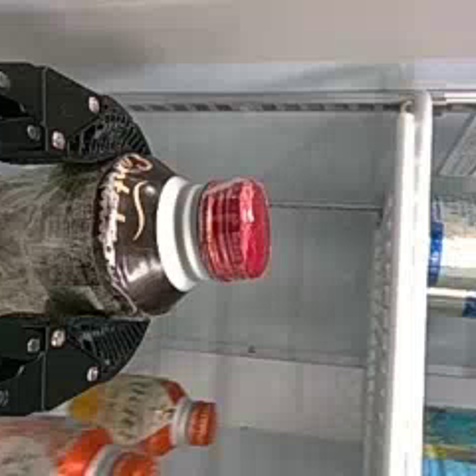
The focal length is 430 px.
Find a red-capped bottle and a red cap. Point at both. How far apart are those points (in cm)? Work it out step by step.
Red-capped bottle: at (62, 238), depth ≈ 13.0 cm
Red cap: at (235, 223), depth ≈ 12.7 cm
Difference across the image ≈ 5.3 cm
Depth difference = 13.0 − 12.7 = 0.3 cm
Distance = √(difference across the image² + depth difference²) = √(5.3² + 0.3²) = 5.3 cm
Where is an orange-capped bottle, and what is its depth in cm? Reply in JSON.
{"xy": [137, 405], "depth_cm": 37.4}
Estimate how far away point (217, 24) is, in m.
0.185
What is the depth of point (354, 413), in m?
0.500
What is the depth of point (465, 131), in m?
0.274
